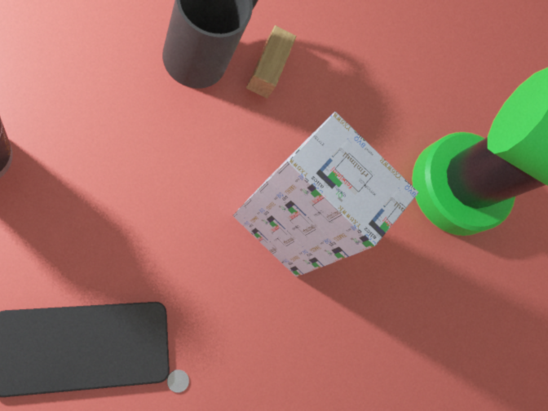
Input: Please compute the straight-line distance between the box at (326, 200) and the phone at (78, 348).
A: 14 centimetres
B: 27 centimetres
C: 50 centimetres
D: 8 centimetres
Output: B
Input: What's the distance from my viewpoint to the phone at (78, 348)?
A: 35 centimetres
B: 53 centimetres
C: 124 centimetres
D: 81 centimetres
Output: B
Input: Point (520, 169) is how far from the block at (271, 62)?
A: 14 centimetres
B: 51 centimetres
C: 27 centimetres
Output: C
